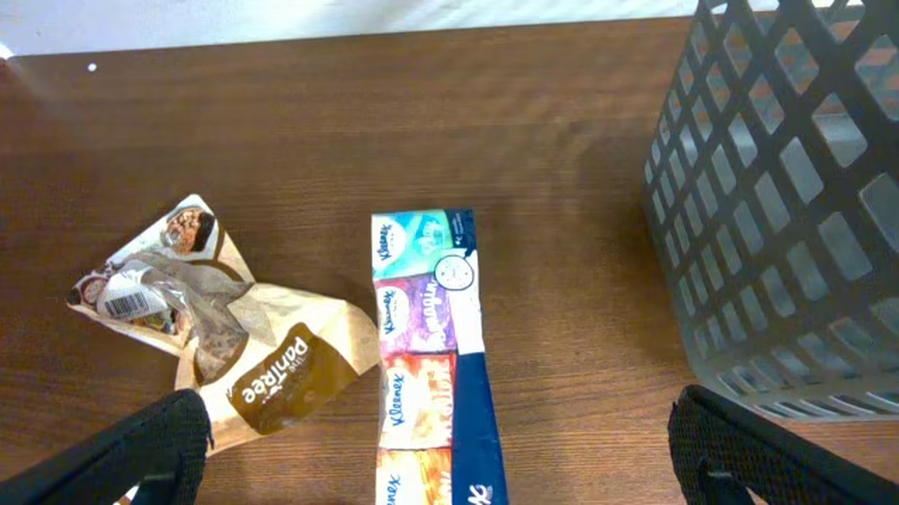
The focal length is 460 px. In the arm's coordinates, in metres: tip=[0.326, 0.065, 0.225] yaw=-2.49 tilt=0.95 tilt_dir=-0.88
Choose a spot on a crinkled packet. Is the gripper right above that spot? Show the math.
Crinkled packet: at (273, 344)
Spot straight below the gripper: (465, 467)
Gap right in the image ≈ -0.126 m
Gap up in the image ≈ 0.074 m
Image right, in the arm's axes = (cos(yaw), sin(yaw)) = (cos(-2.49), sin(-2.49)) = (-0.795, -0.606)
Image up, in the arm's axes = (-sin(yaw), cos(yaw)) = (0.606, -0.795)
Move = gap right × image right + gap up × image up = -0.126 × (-0.795, -0.606) + 0.074 × (0.606, -0.795) = (0.145, 0.018) m
Target = tip + move = (0.326, 0.065) + (0.145, 0.018) = (0.471, 0.083) m
Length of the move = √(0.145² + 0.018²) = 0.146 m
Lined up (within 0.02 m)? 0.146 ≥ 0.02, so no
